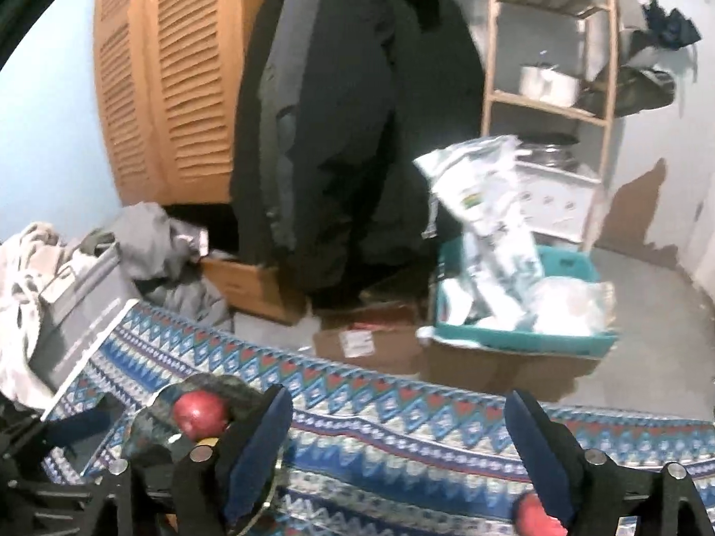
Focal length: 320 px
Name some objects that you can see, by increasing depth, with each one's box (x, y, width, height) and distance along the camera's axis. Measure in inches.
red apple: [172, 390, 57, 52]; 12.4 in
white plastic bag: [415, 136, 128, 193]; 20.0 in
white pot: [519, 66, 61, 41]; 20.9 in
white plastic bag: [531, 277, 84, 60]; 21.1 in
cardboard box: [423, 340, 177, 62]; 22.4 in
teal plastic bin: [435, 239, 183, 120]; 26.8 in
cardboard box: [313, 303, 111, 74]; 30.7 in

